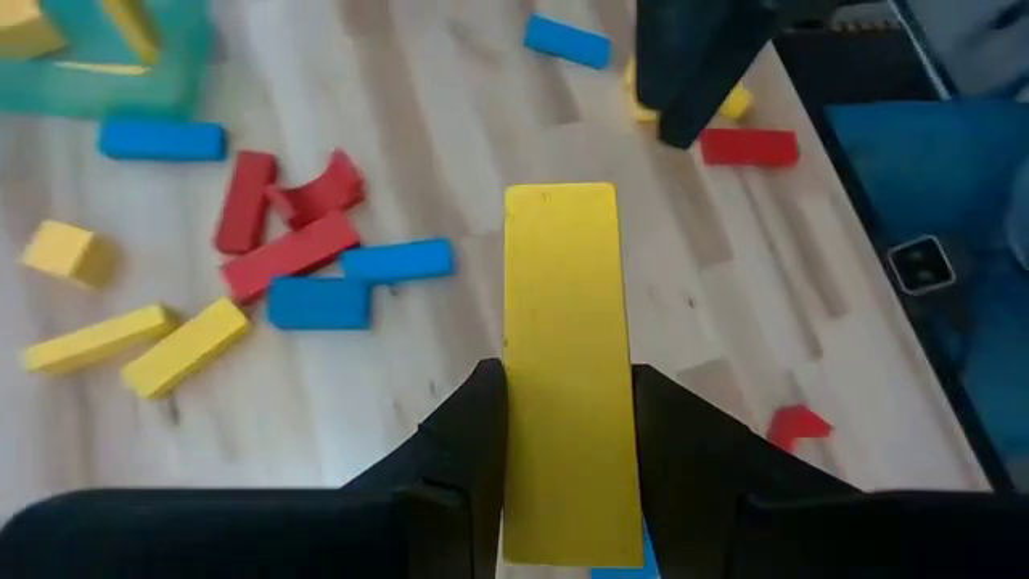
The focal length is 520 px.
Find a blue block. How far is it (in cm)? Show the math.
Pixel: (555, 39)
Edges: (526, 29), (610, 57)
Size in pixels = sqrt((610 - 526)^2 + (57 - 29)^2) = 89 px
True size: about 7.8 cm
Distance = focal length * true size / size in pixels = 520 * 7.8 / 89 = 45.6 cm
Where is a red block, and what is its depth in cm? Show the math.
Pixel: (306, 250)
Edges: (229, 287), (351, 225)
Size in pixels = sqrt((351 - 229)^2 + (287 - 225)^2) = 137 px
True size: about 8.9 cm
Distance = focal length * true size / size in pixels = 520 * 8.9 / 137 = 33.8 cm
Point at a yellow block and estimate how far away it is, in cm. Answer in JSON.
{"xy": [573, 520], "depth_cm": 9.2}
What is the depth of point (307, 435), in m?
0.34
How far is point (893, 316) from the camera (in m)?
0.46
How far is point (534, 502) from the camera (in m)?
0.09
